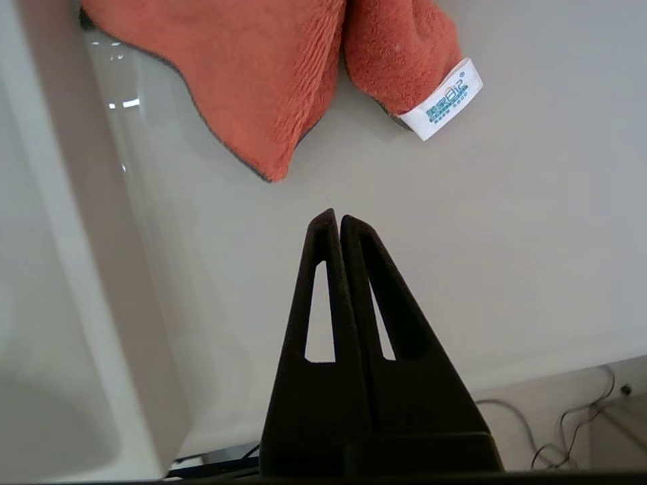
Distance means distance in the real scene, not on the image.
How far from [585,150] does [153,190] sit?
0.826 feet

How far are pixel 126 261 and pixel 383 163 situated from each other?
15.1 cm

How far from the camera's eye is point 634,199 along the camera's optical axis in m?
0.266

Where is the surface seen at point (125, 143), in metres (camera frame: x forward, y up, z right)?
(0.238, 0.055, -0.110)

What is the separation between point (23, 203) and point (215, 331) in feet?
0.485

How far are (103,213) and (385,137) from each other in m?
0.155

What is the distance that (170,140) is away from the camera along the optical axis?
0.785ft

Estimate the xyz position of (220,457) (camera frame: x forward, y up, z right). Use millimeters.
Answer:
(282, -142, -68)

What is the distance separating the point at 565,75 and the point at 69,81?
0.261 meters

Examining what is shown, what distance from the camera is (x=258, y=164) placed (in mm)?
193

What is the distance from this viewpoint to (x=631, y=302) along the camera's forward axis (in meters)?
0.281

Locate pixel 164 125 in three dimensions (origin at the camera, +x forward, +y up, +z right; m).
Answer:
(0.238, 0.065, -0.088)

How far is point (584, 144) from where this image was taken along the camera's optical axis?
256 millimetres

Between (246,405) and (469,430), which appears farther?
(246,405)

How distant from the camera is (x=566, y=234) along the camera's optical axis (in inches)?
10.53

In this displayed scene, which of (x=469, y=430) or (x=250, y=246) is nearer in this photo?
(x=469, y=430)

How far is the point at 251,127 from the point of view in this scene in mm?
186

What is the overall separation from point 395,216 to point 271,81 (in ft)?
0.387

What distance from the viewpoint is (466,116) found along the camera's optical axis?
0.249 meters

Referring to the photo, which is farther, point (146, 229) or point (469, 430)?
point (146, 229)

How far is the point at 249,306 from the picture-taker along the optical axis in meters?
0.262
